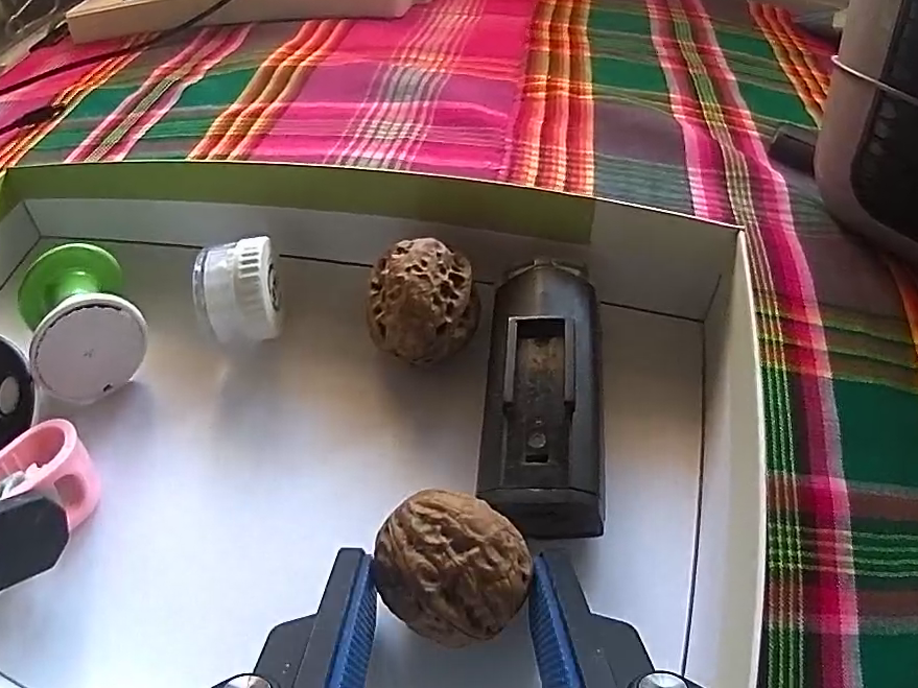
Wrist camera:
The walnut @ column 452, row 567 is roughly 2.9 cm across.
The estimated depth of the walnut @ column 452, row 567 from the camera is 10.8 cm.
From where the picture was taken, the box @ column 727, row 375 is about 13.6 cm away.
